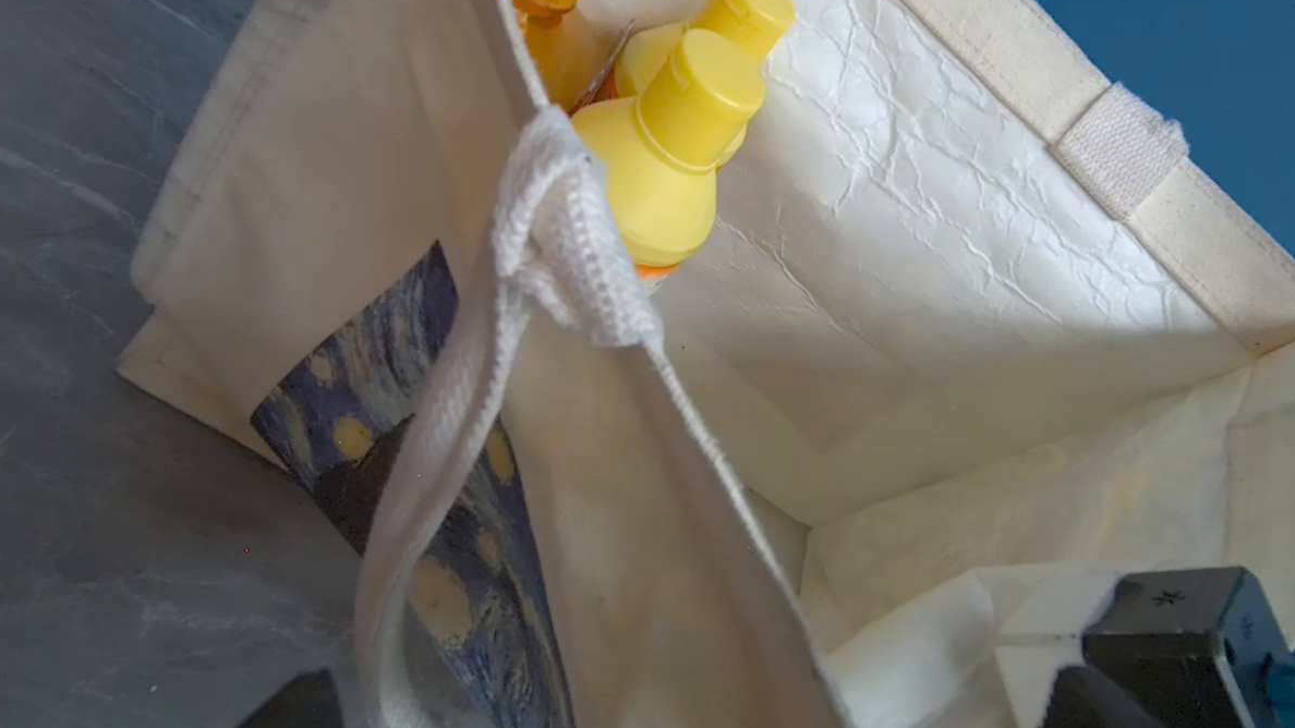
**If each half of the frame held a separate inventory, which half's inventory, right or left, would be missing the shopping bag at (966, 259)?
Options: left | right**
left

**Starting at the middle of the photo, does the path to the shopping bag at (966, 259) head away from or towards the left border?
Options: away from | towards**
away from

